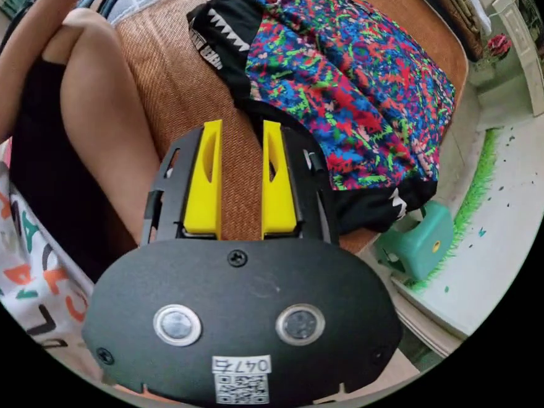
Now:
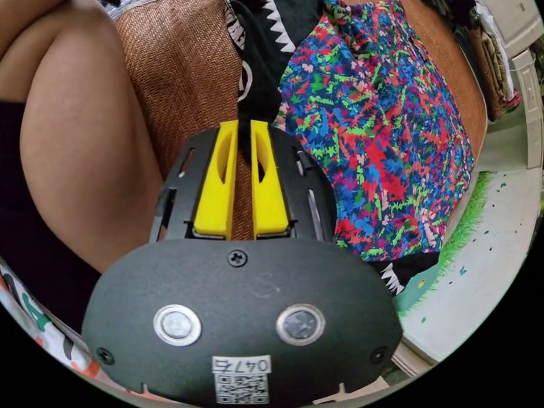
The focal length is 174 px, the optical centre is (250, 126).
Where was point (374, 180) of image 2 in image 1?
[348, 119]
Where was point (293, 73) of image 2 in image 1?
[253, 63]
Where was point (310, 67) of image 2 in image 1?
[265, 55]
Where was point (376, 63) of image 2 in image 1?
[314, 35]
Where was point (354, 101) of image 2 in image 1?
[309, 65]
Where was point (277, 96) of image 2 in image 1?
[247, 78]
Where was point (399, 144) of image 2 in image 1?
[360, 90]
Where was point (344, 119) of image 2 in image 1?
[306, 78]
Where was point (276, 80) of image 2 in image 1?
[242, 70]
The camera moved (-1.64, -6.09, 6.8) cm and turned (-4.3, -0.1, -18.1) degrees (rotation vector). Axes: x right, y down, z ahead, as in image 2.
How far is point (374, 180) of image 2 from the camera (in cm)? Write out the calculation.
Match in image 1: (348, 119)
Lens distortion: too large to triangulate
Depth by eye ~ 21.8 cm
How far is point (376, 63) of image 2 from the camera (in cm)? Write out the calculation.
Match in image 1: (314, 35)
Lens distortion: too large to triangulate
Depth by eye ~ 24.6 cm
